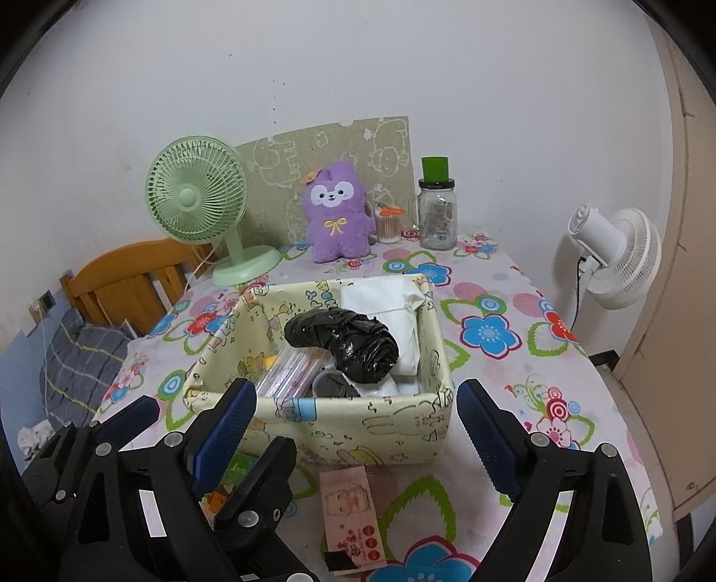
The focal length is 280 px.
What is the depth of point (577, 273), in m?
0.537
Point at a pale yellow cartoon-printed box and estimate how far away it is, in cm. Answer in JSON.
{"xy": [396, 429], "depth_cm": 16.7}
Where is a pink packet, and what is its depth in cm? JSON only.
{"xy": [349, 510], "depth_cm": 17.3}
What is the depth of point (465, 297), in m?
0.399
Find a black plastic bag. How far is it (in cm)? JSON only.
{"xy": [361, 344], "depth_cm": 19.9}
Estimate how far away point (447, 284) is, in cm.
43.5
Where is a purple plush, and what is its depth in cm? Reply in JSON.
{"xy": [334, 201], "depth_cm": 54.0}
